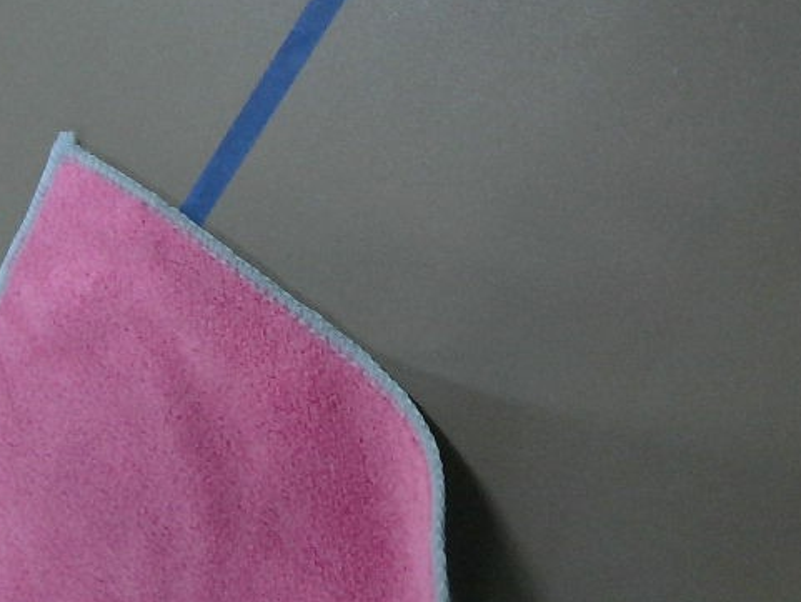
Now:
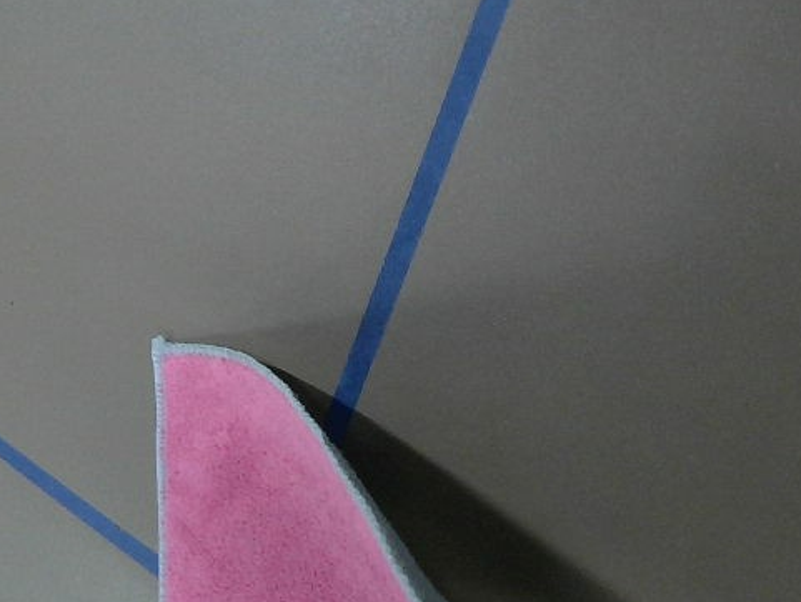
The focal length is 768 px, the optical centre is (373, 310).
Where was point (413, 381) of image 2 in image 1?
[270, 215]
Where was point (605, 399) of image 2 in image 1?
[479, 274]
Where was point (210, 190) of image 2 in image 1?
out of view
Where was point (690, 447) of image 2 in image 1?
[560, 348]
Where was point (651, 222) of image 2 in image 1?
[584, 74]
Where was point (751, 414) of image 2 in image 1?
[638, 321]
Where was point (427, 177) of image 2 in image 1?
out of view
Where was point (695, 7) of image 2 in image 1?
out of view
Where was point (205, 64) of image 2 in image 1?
out of view
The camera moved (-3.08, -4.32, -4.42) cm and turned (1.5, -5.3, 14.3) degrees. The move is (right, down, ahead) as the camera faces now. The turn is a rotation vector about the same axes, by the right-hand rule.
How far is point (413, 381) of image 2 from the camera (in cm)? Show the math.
Match in image 1: (270, 215)
Lens distortion: small
Corrected for the turn = (270, 215) rotated by (-1.5, 5.3, -14.3) degrees = (324, 255)
Disparity in y = 255 - 381 = -126 px
Pixels from centre = 255 - 310 = -55 px
Depth = (focal length * move down - pixels from centre * move ahead) / disparity = (768 * (-4.32) - (-55) * (-4.42)) / (-126) = (-3317.76 - 243.1) / (-126) = -3560.86 / (-126) = 28.3 cm
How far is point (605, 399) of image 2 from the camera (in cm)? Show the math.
Match in image 1: (479, 274)
Lens distortion: small
Corrected for the turn = (479, 274) rotated by (-1.5, 5.3, -14.3) degrees = (542, 259)
Disparity in y = 259 - 399 = -140 px
Pixels from centre = 259 - 310 = -51 px
Depth = (focal length * move down - pixels from centre * move ahead) / disparity = (768 * (-4.32) - (-51) * (-4.42)) / (-140) = (-3317.76 - 225.42) / (-140) = -3543.18 / (-140) = 25.3 cm
